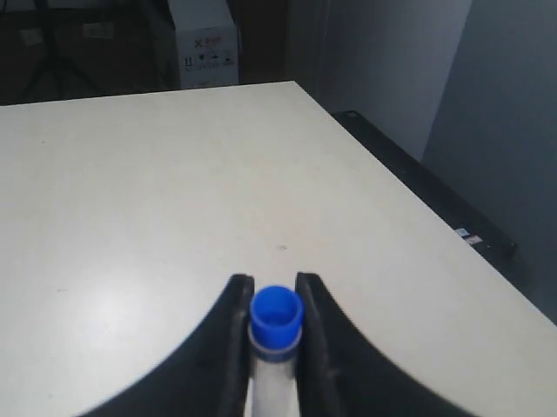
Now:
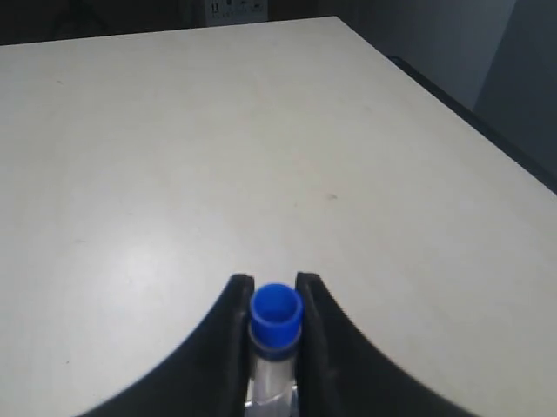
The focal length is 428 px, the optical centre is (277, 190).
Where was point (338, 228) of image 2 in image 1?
[286, 275]
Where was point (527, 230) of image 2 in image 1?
[442, 275]
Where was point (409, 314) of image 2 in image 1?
hidden
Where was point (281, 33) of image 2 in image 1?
[246, 97]
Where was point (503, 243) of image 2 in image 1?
[421, 287]
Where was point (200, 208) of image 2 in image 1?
[169, 259]
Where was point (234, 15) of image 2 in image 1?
[206, 68]
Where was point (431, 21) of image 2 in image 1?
[382, 81]
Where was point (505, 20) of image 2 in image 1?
[442, 85]
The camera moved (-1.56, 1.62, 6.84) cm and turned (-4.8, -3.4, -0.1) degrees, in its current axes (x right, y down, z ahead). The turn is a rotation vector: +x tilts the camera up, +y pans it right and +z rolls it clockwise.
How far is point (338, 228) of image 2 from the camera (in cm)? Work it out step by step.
Match in image 1: (286, 275)
Lens distortion: small
Corrected for the turn = (286, 275) rotated by (4.8, 3.4, 0.1) degrees = (311, 238)
Disparity in x = 311 − 338 = -27 px
Pixels from centre = 311 − 277 = 34 px
Depth = (focal length × move right − pixels from centre × move ahead) ÷ disparity = (428 × (-1.56) − 34 × 6.84) ÷ (-27) = (-667.68 − 232.56) ÷ (-27) = -900.24 ÷ (-27) = 33.3 cm
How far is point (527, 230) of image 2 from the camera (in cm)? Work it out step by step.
Match in image 1: (442, 275)
Lens distortion: small
Corrected for the turn = (442, 275) rotated by (4.8, 3.4, 0.1) degrees = (469, 240)
Disparity in x = 469 − 527 = -58 px
Pixels from centre = 469 − 277 = 192 px
Depth = (focal length × move right − pixels from centre × move ahead) ÷ disparity = (428 × (-1.56) − 192 × 6.84) ÷ (-58) = (-667.68 − 1313.28) ÷ (-58) = -1980.96 ÷ (-58) = 34.2 cm
